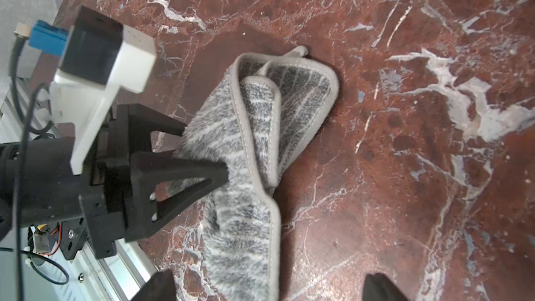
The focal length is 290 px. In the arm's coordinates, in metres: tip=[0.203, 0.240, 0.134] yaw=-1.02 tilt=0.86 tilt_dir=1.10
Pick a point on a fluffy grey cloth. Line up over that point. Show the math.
Fluffy grey cloth: at (257, 122)
Spot straight below the gripper: (362, 237)
Error right in the image ~ -0.061 m
Error up in the image ~ 0.075 m
Image right, in the arm's axes = (cos(yaw), sin(yaw)) = (cos(-1.02), sin(-1.02)) = (0.523, -0.852)
Image up, in the arm's axes = (-sin(yaw), cos(yaw)) = (0.852, 0.523)
Move = error right * image right + error up * image up = -0.061 * (0.523, -0.852) + 0.075 * (0.852, 0.523) = (0.032, 0.091) m
Target = tip + move = (0.203, 0.240) + (0.032, 0.091) = (0.235, 0.331) m
Length of the move = sqrt(0.032**2 + 0.091**2) = 0.096 m
Lined up to begin with (within 0.02 m)? 0.096 >= 0.02, so no
